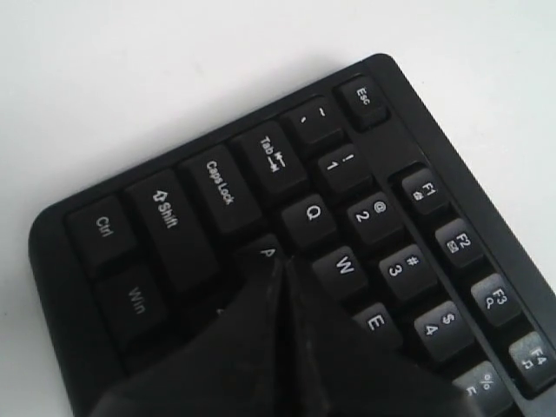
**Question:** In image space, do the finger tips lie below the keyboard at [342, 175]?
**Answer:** Yes.

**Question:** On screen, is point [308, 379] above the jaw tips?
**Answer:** No.

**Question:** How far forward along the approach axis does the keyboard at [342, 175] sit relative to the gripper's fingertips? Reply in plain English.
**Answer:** The along-axis distance from the fingertips to the keyboard works out to 0.031m.

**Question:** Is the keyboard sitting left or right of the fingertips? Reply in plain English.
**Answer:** In this image, the keyboard sits on the gripper's right.

